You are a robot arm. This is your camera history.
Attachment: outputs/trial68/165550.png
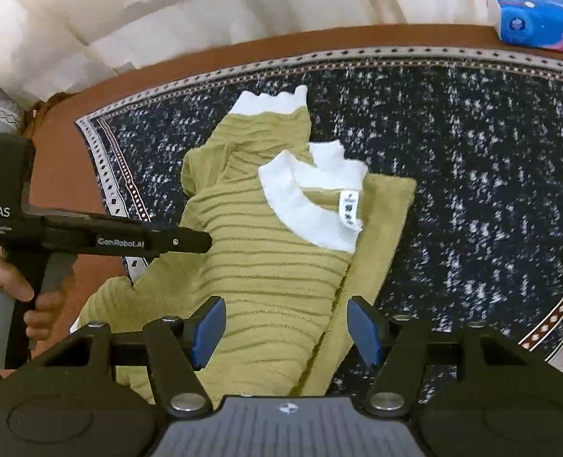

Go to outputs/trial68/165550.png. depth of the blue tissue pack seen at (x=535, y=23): 10.8 inches.
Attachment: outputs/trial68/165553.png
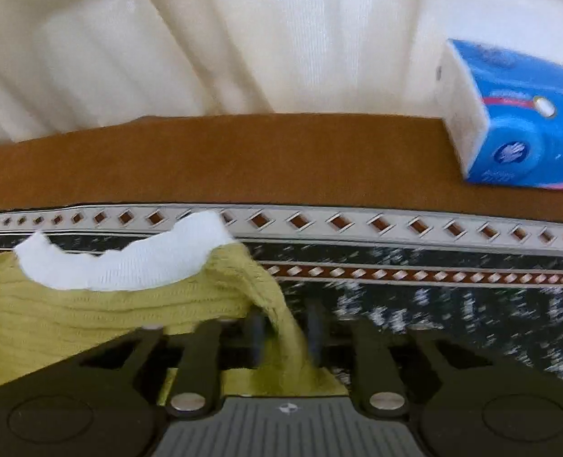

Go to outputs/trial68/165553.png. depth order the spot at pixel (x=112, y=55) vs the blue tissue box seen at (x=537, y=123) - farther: The spot at pixel (x=112, y=55).
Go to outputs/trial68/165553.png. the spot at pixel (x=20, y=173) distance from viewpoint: 9.7 inches.
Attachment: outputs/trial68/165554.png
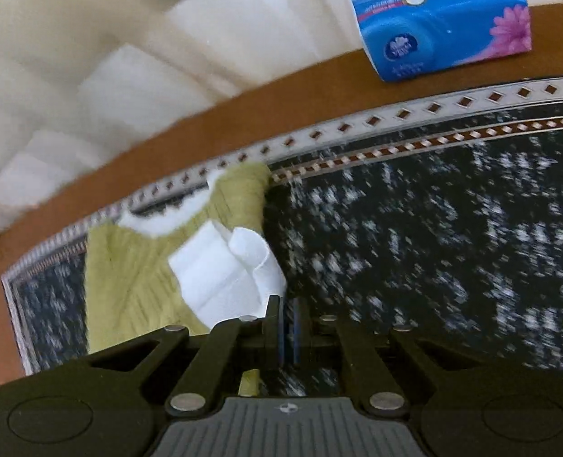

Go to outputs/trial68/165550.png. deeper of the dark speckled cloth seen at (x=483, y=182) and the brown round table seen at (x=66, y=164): The brown round table.
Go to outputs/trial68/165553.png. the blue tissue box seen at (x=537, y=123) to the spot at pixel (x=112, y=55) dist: 11.1 inches.
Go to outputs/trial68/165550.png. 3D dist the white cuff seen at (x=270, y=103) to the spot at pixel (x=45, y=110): 31.5 inches.
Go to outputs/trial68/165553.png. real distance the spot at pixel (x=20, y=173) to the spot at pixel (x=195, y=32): 8.4 inches.
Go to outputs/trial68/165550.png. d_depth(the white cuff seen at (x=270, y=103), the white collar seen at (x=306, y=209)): 5.1 inches.
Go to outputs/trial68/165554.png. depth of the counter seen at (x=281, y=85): 11.8 inches.
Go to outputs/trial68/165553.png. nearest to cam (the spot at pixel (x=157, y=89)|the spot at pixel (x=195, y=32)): The spot at pixel (x=195, y=32).
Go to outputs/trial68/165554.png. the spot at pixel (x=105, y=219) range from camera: 14.3 inches.
